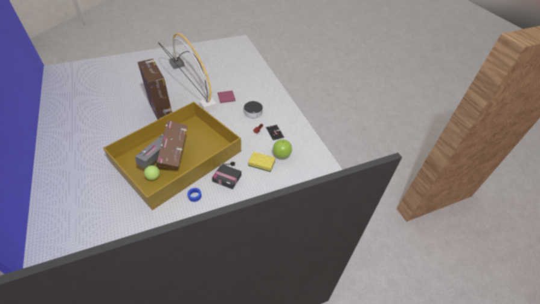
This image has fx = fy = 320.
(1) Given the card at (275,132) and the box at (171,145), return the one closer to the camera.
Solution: The box, it seems.
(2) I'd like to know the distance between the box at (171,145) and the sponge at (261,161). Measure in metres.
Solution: Approximately 0.33 m.
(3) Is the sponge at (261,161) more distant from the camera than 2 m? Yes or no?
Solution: No.
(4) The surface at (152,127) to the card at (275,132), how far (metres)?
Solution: Approximately 0.49 m.
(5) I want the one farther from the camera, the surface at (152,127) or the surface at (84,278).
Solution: The surface at (152,127) is further away.
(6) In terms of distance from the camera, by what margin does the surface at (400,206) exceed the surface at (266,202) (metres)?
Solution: 1.38 m, approximately.
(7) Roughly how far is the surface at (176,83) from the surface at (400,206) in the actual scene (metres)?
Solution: ~1.63 m
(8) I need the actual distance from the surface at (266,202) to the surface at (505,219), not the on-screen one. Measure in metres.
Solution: Best guess: 2.18 m.
